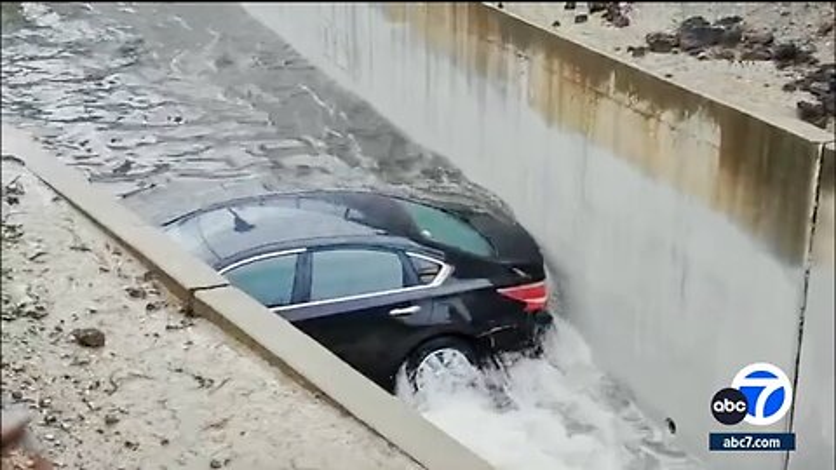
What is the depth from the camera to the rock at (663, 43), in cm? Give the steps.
Edges: (644, 41), (678, 41)
Physical span parallel to the image plane ~ 33.2 cm
Span in the image = 678 - 644 = 34 px
Focal length ~ 1130 px
Depth = focal length * physical span / span in the image = 1130 * 33.2 / 34 = 1103.4 cm
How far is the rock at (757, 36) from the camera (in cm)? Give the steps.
Edges: (744, 35), (774, 39)
Physical span parallel to the image plane ~ 30.6 cm
Span in the image = sqrt((774 - 744)**2 + (39 - 35)**2) = 30 px
Depth = focal length * physical span / span in the image = 1130 * 30.6 / 30 = 1152.6 cm
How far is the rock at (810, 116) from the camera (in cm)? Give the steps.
Edges: (797, 114), (827, 114)
Physical span parallel to the image plane ~ 22.6 cm
Span in the image = 827 - 797 = 30 px
Depth = focal length * physical span / span in the image = 1130 * 22.6 / 30 = 851.3 cm
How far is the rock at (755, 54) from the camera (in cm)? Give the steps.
Edges: (741, 54), (772, 54)
Physical span parallel to the image plane ~ 29.4 cm
Span in the image = 772 - 741 = 31 px
Depth = focal length * physical span / span in the image = 1130 * 29.4 / 31 = 1071.7 cm
